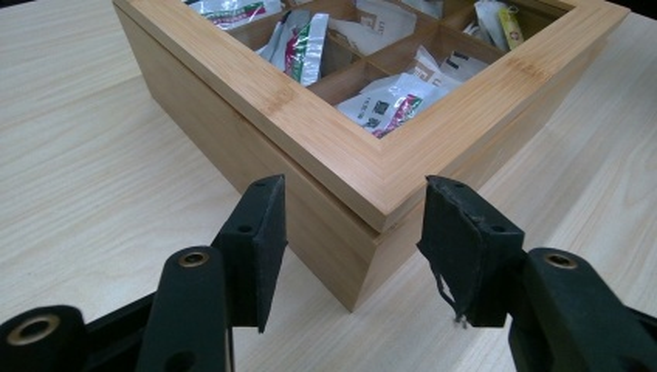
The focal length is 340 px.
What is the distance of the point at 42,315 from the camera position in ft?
0.181

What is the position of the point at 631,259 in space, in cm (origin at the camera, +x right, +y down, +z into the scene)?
(18.5, 4.5, 20.3)

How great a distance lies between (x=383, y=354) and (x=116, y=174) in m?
0.197

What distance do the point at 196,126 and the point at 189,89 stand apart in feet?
0.110

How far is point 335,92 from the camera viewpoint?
0.178 m

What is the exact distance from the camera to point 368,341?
166 mm

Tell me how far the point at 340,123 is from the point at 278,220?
0.052 m

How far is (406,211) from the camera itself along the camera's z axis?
0.328 feet

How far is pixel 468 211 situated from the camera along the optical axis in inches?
3.14

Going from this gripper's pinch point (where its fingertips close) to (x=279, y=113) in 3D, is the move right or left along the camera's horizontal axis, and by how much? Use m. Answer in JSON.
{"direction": "left", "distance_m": 0.028}

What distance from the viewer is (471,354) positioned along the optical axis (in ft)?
0.543

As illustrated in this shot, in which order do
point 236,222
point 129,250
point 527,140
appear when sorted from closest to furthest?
point 236,222 < point 129,250 < point 527,140

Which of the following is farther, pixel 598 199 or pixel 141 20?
pixel 598 199

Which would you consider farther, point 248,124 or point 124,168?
point 124,168

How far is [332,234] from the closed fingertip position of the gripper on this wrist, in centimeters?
3.0

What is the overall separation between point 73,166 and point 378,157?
0.215 m

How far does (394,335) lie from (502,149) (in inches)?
4.64

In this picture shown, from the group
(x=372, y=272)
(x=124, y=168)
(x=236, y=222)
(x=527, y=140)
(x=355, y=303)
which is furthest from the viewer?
(x=527, y=140)

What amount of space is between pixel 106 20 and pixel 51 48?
6.2 centimetres

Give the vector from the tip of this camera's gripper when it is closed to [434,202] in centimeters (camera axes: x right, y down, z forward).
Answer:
(2.0, -0.3, -2.1)

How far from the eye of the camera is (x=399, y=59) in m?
0.204

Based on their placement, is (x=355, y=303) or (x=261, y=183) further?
(x=355, y=303)

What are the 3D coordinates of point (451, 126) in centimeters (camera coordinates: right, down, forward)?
(4.7, -2.3, 12.9)

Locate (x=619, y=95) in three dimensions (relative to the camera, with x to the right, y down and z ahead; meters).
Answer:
(0.268, -0.084, 0.307)

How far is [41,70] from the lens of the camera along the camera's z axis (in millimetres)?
283

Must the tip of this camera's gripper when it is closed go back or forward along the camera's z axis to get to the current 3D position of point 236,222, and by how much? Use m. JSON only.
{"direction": "back", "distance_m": 0.036}

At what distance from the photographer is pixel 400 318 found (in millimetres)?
174
